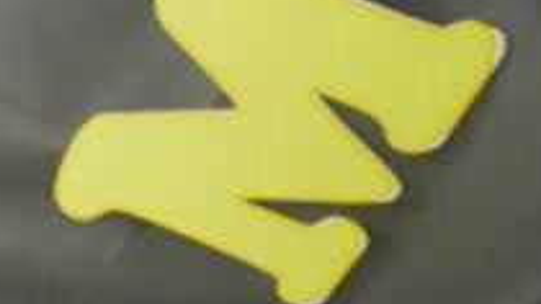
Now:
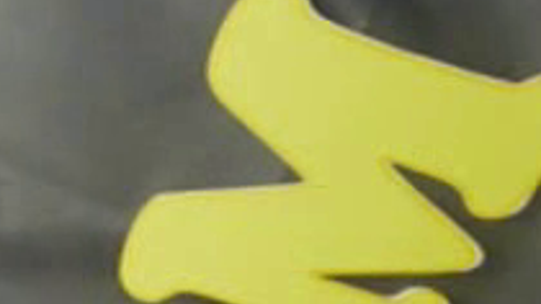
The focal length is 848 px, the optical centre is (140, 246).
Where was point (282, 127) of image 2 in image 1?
[220, 56]
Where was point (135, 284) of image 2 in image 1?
[68, 202]
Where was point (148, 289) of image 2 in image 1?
[80, 208]
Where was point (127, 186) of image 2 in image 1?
[69, 106]
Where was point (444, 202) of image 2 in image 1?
[367, 134]
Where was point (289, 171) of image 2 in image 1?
[224, 97]
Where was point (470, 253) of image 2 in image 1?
[388, 186]
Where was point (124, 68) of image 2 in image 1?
out of view
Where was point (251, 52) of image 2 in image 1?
out of view
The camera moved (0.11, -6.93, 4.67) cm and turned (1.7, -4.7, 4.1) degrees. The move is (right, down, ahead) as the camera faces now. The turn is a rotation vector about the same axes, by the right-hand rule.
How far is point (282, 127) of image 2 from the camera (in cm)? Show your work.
Match in image 1: (220, 56)
Lens distortion: too large to triangulate
Depth ~ 78.5 cm
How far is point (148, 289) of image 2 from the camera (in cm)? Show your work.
Match in image 1: (80, 208)
Lens distortion: too large to triangulate
Depth ~ 96.0 cm
